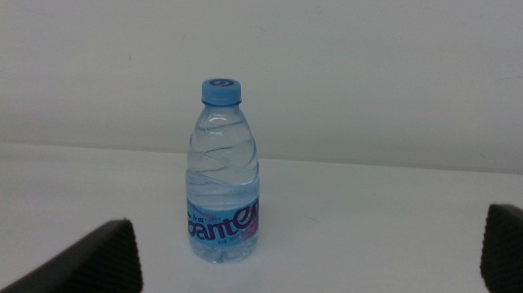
> How much farther forward along the gripper's pointing direction is the bottle @ (222, 164) than the fingertips in cm? Roughly is fine.
23 centimetres from the fingertips.
> how much do we shift the wrist sideways to center the fingers on the bottle @ (222, 164)
(in cm) Roughly is fine.
7 centimetres to the left, more or less.
